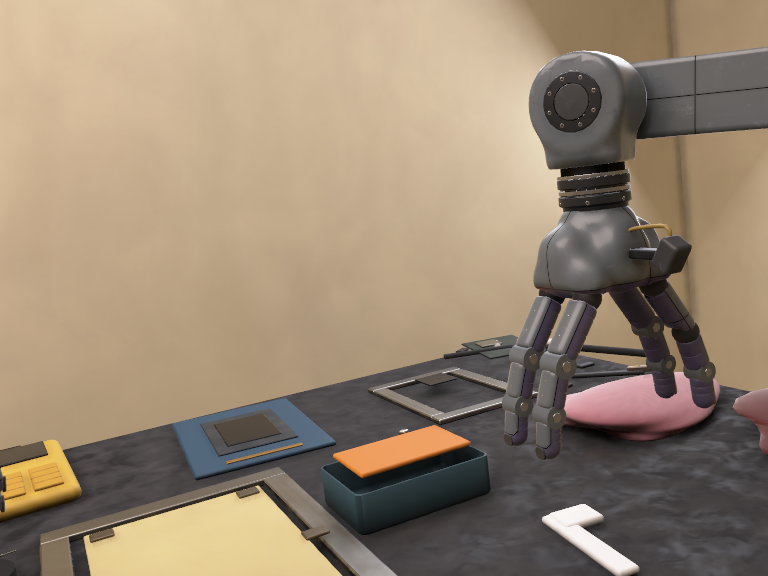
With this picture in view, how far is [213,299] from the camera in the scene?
198.4cm

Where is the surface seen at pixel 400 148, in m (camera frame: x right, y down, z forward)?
(0.049, -0.416, 2.199)

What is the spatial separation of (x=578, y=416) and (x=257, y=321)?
1.202 meters

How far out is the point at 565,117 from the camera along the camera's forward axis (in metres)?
0.589

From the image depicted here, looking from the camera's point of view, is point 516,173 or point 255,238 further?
point 516,173

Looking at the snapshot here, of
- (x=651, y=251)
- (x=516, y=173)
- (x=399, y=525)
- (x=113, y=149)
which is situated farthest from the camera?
(x=516, y=173)

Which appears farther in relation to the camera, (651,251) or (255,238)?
(255,238)

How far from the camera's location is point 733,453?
935mm

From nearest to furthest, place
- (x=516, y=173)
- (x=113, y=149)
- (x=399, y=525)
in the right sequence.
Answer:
(x=399, y=525) < (x=113, y=149) < (x=516, y=173)

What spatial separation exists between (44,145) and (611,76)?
5.189ft

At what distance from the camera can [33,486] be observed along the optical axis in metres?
1.054

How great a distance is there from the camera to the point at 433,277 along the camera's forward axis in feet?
7.468

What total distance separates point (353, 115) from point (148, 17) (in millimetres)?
601

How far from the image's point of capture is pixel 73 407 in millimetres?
1848

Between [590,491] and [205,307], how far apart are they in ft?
4.360

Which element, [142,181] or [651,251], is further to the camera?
[142,181]

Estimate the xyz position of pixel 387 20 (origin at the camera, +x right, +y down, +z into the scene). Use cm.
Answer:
(1.0, -78.1, 215.5)

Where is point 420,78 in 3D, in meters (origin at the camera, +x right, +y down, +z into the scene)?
(0.110, -0.629, 2.213)

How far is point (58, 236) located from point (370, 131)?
0.897m

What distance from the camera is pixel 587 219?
1.969ft

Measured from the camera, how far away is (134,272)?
1.892 m

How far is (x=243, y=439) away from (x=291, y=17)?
1.291m

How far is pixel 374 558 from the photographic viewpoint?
2.504 ft
